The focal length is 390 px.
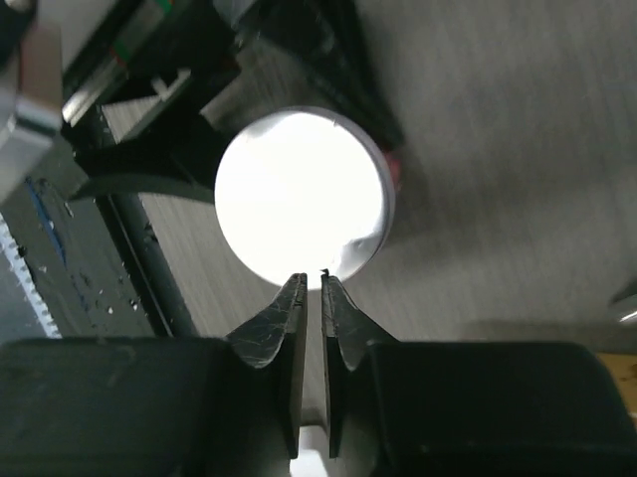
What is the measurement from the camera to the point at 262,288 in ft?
0.893

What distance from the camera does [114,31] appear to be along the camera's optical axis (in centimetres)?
12.4

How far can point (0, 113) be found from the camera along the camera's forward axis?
0.084 metres

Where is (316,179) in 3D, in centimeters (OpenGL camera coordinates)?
(-0.2, 2.5, -16.6)

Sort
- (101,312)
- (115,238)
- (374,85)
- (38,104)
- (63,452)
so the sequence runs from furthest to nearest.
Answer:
(101,312)
(115,238)
(374,85)
(38,104)
(63,452)

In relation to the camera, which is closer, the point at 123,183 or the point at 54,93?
the point at 54,93

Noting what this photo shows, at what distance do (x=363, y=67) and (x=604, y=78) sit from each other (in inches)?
4.41

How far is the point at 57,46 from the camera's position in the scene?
0.091 m

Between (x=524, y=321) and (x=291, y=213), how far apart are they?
0.149 m

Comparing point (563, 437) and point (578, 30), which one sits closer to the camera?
point (563, 437)

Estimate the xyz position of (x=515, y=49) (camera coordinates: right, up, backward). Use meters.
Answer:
(0.095, 0.092, -0.187)

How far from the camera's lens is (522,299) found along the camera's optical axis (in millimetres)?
218

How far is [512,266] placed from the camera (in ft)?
0.705

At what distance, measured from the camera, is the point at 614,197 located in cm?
19.0

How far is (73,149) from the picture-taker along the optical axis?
293mm

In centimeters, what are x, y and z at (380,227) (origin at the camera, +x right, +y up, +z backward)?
(2.5, 0.5, -16.3)

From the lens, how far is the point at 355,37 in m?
0.190

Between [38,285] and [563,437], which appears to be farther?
[38,285]

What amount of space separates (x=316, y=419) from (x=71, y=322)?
0.768ft

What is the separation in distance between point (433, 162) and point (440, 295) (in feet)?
0.259

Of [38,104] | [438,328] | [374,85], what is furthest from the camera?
[438,328]

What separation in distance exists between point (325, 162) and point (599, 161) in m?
0.137

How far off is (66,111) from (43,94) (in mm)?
73
